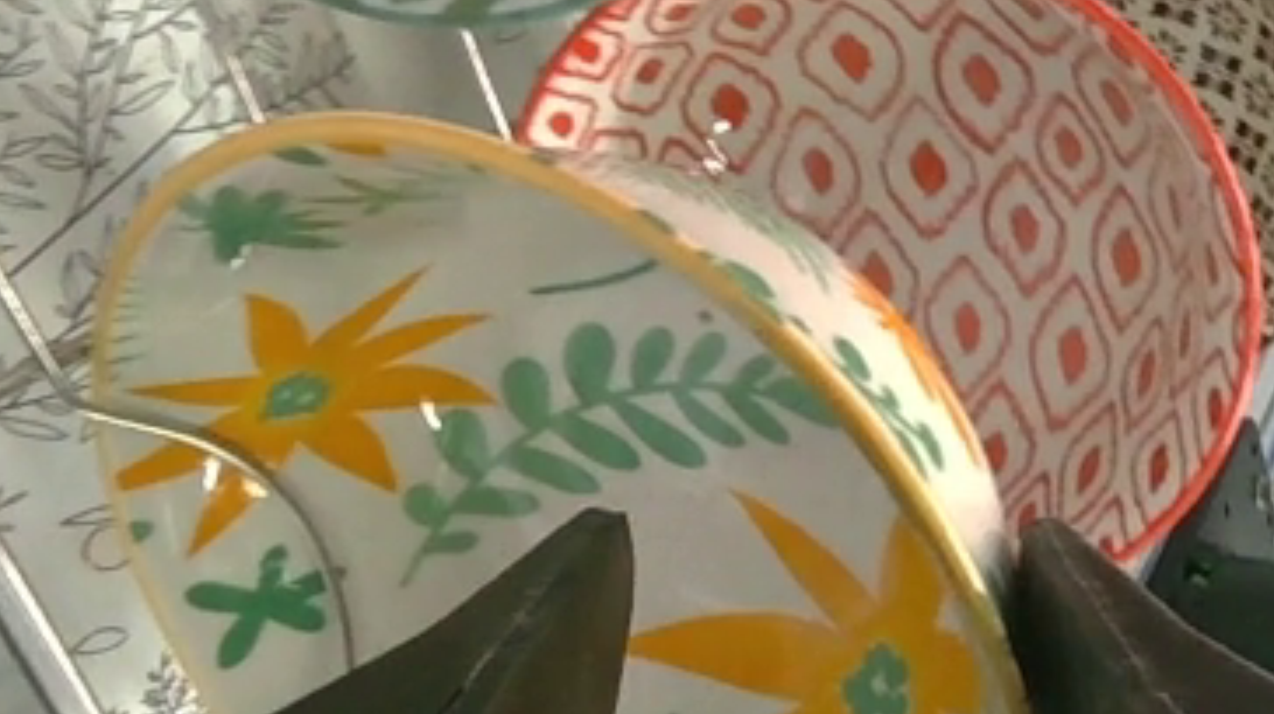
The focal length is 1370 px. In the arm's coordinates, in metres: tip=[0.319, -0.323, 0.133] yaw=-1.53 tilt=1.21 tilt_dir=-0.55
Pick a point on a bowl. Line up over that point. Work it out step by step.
Bowl: at (470, 337)
Going straight down, the gripper lands at: (631, 478)
Error right in the picture: about -0.015 m
Error up in the picture: about 0.017 m
Picture right, in the arm's axes = (cos(yaw), sin(yaw)) = (cos(-1.53), sin(-1.53)) = (0.041, -0.999)
Picture up, in the arm's axes = (-sin(yaw), cos(yaw)) = (0.999, 0.041)
Move = error right * picture right + error up * picture up = -0.015 * (0.041, -0.999) + 0.017 * (0.999, 0.041) = (0.016, 0.016) m
New position = tip + move = (0.319, -0.323) + (0.016, 0.016) = (0.335, -0.307) m
Length of the move = sqrt(0.016^2 + 0.016^2) = 0.023 m
Lined up before the move (within 0.02 m)? 0.023 >= 0.02, so no
